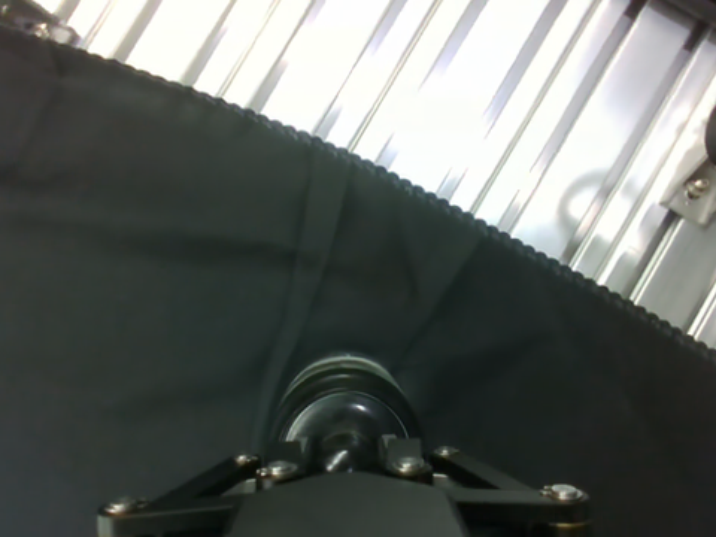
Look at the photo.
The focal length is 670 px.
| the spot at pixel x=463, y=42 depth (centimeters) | 38.7 |
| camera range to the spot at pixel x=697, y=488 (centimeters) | 38.4 |
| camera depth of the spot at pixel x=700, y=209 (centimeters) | 38.5 |
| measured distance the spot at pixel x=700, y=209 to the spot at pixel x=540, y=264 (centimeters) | 9.6 |
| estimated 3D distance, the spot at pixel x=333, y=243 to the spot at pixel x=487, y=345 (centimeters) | 10.4 |
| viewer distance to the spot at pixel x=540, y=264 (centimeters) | 38.2 |
